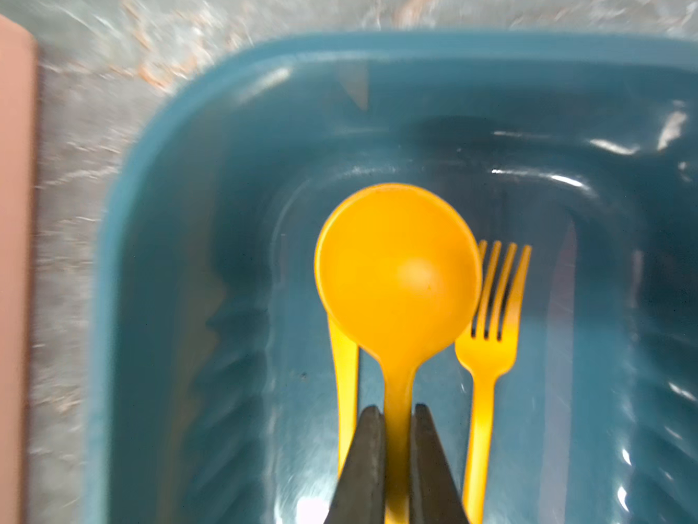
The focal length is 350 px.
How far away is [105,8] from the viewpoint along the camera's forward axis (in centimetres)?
14.9

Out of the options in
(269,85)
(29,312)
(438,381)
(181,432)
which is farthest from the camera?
(29,312)

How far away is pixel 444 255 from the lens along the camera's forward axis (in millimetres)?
79

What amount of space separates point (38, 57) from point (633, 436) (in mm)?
268

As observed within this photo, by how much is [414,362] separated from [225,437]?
74 mm

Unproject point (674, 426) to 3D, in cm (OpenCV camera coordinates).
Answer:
(10.4, 5.0, 10.4)

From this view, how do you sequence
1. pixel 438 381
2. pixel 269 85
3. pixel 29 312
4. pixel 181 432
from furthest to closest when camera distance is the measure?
pixel 29 312 → pixel 438 381 → pixel 181 432 → pixel 269 85

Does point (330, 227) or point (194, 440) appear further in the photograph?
point (194, 440)

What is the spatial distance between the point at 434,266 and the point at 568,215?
0.233 ft

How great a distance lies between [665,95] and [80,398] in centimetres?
22.3

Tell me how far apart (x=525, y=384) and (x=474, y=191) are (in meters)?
0.070

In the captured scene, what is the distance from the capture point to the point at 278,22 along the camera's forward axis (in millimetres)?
136

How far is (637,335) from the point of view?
0.373 ft

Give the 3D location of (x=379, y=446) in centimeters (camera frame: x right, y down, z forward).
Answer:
(0.7, 3.8, 8.2)

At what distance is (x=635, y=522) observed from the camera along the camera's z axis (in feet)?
0.390

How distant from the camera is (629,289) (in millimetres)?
113

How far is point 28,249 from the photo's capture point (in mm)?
162

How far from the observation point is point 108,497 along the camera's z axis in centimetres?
8.9

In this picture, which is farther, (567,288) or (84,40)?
(84,40)

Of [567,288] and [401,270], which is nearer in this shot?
[401,270]

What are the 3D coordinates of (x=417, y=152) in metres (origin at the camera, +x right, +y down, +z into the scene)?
(0.025, -0.037, 0.123)

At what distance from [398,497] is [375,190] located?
0.066 meters

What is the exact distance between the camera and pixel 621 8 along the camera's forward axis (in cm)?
11.2
